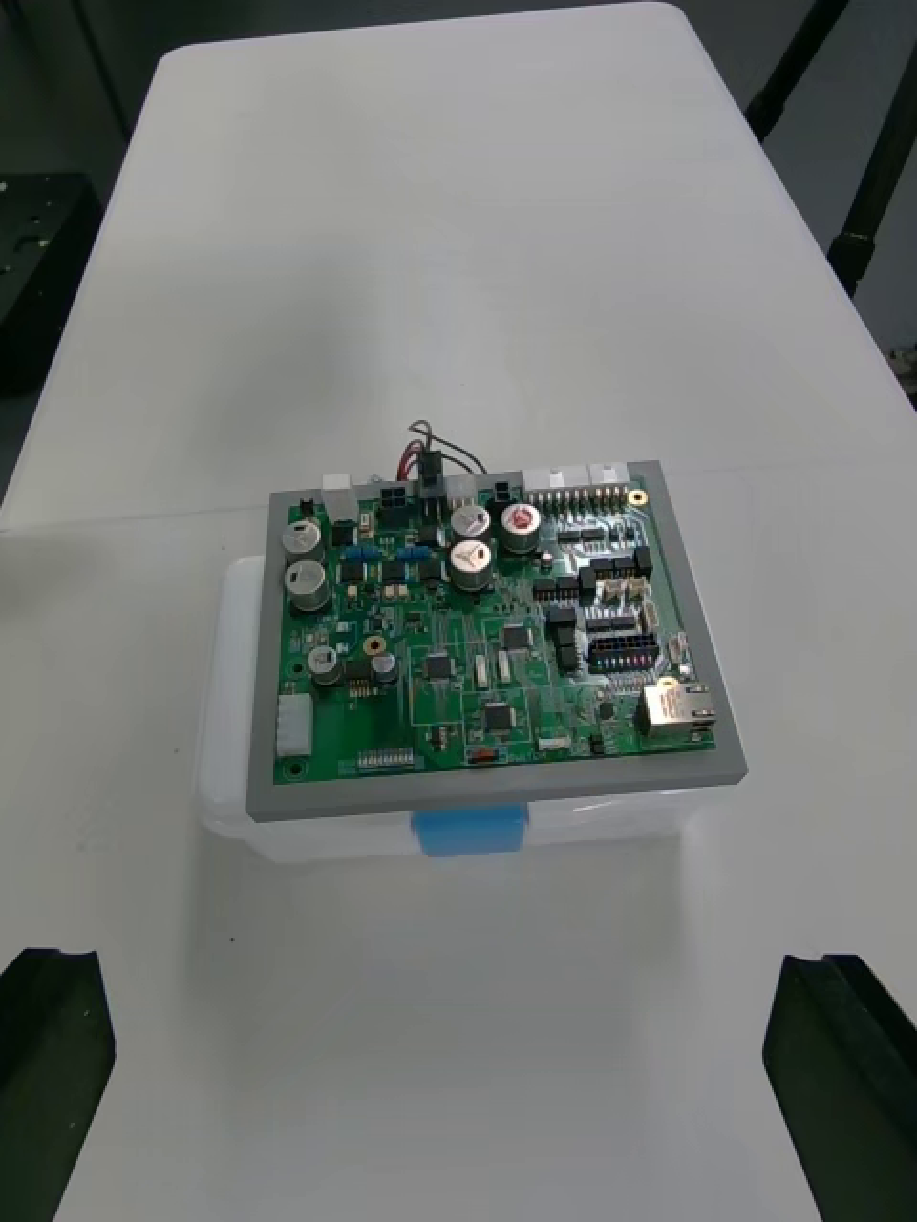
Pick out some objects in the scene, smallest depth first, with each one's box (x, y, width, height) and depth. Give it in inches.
- gray rectangular tray: [246, 462, 501, 361], 11.2 in
- green circuit board: [273, 479, 441, 306], 12.2 in

